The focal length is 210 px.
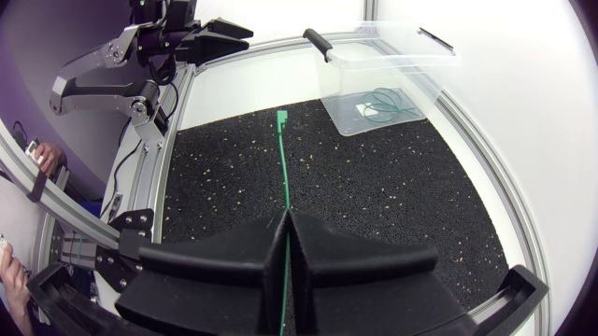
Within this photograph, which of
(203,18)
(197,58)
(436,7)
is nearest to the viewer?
(197,58)

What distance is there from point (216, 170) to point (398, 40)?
50.3cm

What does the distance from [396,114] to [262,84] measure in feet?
1.19

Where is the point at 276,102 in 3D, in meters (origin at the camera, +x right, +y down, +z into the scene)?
(-0.034, -0.135, 0.505)

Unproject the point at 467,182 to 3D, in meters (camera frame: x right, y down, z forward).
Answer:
(0.347, 0.049, 0.306)

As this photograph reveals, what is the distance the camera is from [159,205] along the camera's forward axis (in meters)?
0.33

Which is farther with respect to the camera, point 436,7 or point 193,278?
point 436,7

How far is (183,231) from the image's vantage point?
311 millimetres

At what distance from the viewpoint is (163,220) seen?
0.32m

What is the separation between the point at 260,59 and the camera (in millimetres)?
678

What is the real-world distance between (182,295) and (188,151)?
1.451ft

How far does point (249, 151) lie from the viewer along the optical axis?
40.5cm

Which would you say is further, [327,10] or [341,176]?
[327,10]

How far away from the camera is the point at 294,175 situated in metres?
0.36

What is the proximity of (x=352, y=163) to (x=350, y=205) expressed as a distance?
8.1cm

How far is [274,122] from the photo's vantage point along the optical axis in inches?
17.64

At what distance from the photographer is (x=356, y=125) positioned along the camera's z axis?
391mm

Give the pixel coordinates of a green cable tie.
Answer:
[283, 163]
